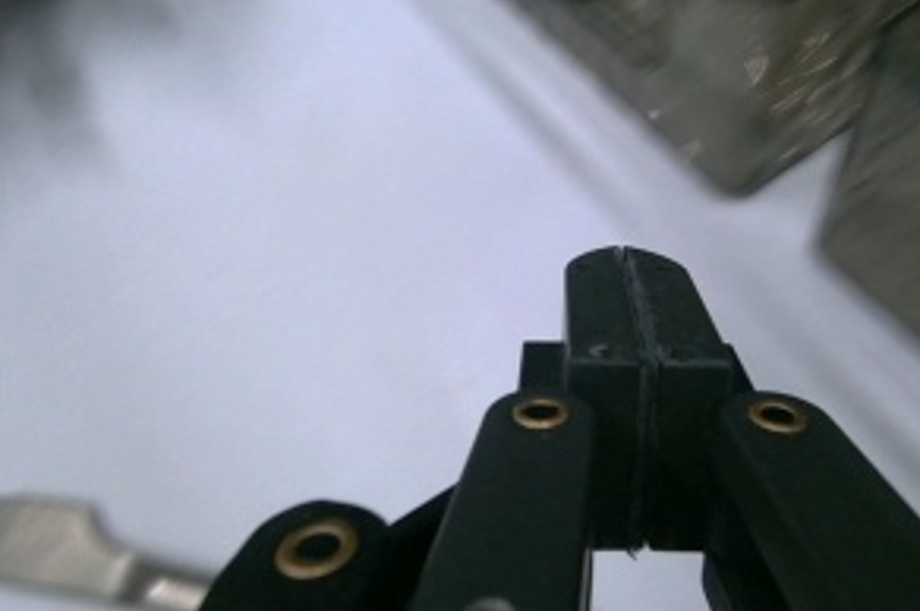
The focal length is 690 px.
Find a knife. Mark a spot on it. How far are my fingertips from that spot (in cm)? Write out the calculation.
Where the fingertips would meet: pixel (604, 292), depth ≈ 11.2 cm
Knife: pixel (20, 543), depth ≈ 17.7 cm
Ahead = object depth − fingertip depth = 17.7 − 11.2 = 6.5 cm
Right of the fingertips ≈ -14.7 cm
Down from the fingertips ≈ 7.0 cm
Distance = √(ahead² + right² + down²) = √(6.5² + (-14.7)² + 7.0²) = 17.5 cm
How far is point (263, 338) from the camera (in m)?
0.208
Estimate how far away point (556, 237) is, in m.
0.214
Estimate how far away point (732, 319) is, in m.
0.192
